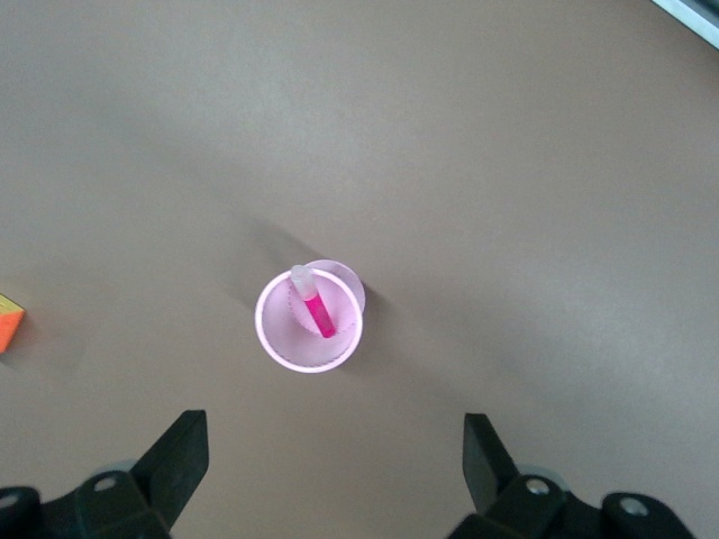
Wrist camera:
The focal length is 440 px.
Euclidean distance the cup located at (x=281, y=344) to point (x=203, y=275) ... 13.6 cm
estimated depth of the marker located at (x=314, y=307) ... 38.3 cm
the cup located at (x=281, y=344) camera distance ... 39.1 cm
d(the marker located at (x=314, y=307), point (x=442, y=111)) ... 22.5 cm
